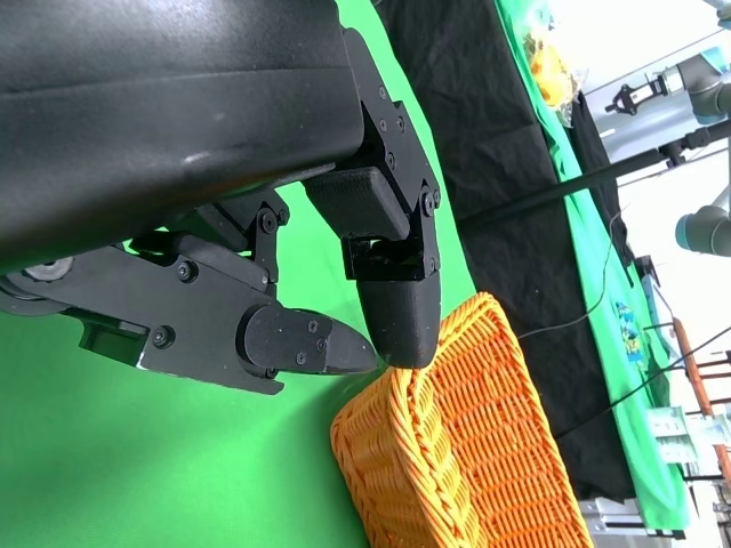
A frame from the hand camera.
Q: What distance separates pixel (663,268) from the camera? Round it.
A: 174 cm
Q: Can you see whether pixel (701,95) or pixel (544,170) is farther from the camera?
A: pixel (701,95)
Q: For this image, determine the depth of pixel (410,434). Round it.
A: 22 cm
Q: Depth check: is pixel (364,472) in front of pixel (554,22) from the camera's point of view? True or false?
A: true
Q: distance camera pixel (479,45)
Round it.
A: 76 cm
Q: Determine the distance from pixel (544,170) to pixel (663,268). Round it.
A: 131 cm
